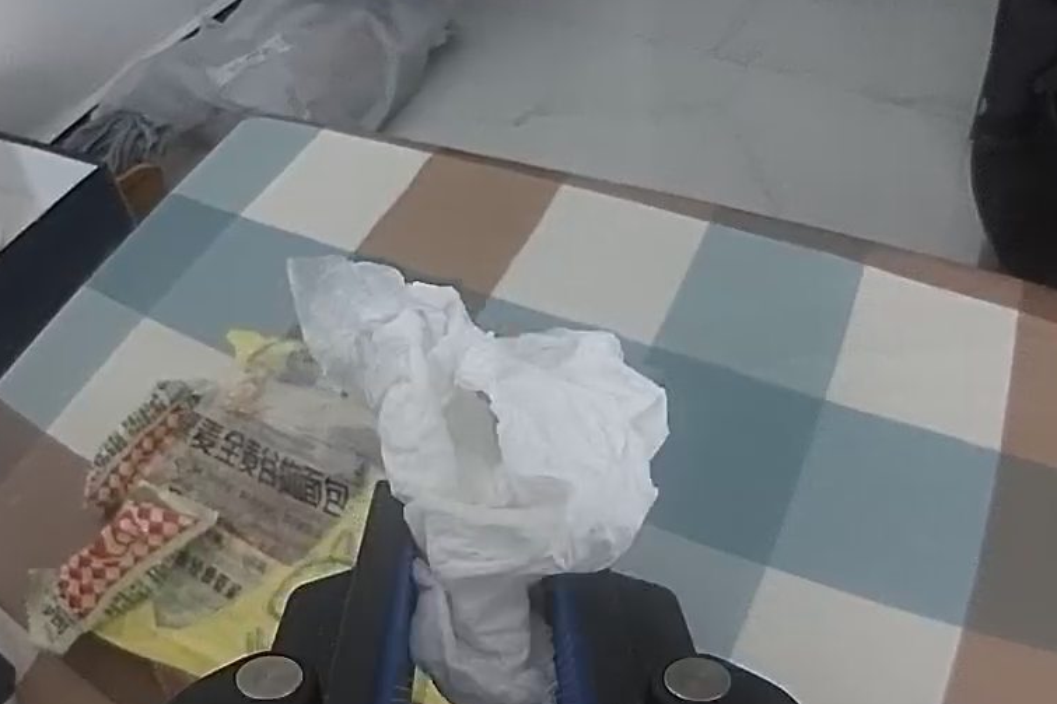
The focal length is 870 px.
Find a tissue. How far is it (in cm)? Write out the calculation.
Pixel: (514, 448)
Edges: (396, 496), (666, 402)
Size in the image = √((666 − 396)² + (496 − 402)²) = 286 px
Real size ≈ 3.6 cm
Distance = focal length × real size / size in the image = 870 × 3.6 / 286 = 11.0 cm
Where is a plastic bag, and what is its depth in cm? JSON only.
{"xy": [311, 49], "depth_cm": 104.1}
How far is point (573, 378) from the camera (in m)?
0.110
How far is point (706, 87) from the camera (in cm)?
113.1
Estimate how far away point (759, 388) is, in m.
0.275
